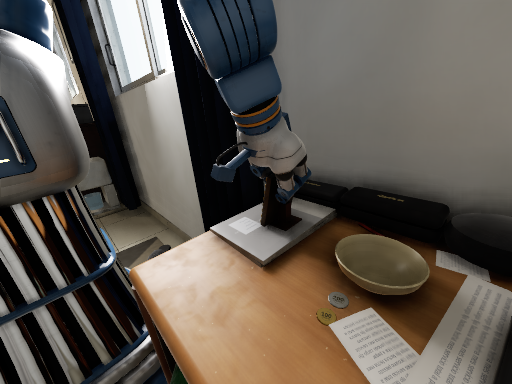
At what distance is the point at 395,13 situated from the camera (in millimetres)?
332

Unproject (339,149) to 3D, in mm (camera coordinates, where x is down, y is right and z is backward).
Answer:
(-93, 183, -465)

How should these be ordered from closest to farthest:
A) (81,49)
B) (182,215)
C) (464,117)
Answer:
1. (464,117)
2. (182,215)
3. (81,49)

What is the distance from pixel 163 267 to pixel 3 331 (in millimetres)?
390

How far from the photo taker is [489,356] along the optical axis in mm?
178

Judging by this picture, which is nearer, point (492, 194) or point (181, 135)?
point (492, 194)

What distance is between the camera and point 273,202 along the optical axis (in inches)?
14.11

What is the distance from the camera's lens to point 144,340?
22.41 inches

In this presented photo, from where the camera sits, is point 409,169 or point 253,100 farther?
point 409,169

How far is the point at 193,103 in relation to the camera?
583mm

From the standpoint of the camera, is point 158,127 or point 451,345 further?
point 158,127

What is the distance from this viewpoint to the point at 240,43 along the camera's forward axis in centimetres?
17.9

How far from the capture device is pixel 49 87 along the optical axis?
382 mm

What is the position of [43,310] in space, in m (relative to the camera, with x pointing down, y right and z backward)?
(0.247, -0.444, -0.442)

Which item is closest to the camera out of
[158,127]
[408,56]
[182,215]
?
[408,56]

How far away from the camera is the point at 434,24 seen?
306 mm

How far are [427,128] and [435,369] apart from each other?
0.333 metres

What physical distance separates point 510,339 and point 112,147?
2034mm

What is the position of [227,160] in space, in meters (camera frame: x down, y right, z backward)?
(-0.083, -0.075, -0.557)

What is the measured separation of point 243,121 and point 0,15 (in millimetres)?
492

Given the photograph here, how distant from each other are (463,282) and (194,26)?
38.6 centimetres

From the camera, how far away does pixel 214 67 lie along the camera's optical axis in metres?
0.188

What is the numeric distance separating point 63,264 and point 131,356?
0.947 feet
